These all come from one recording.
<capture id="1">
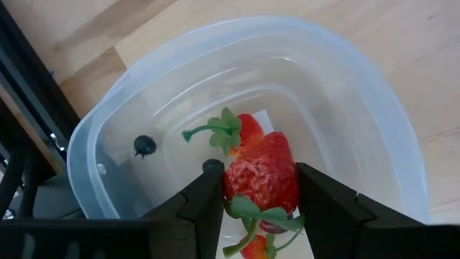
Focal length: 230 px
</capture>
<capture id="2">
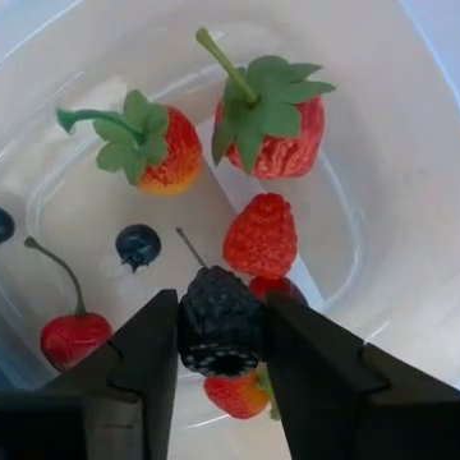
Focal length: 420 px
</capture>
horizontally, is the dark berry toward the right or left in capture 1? Left
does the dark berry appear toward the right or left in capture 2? Left
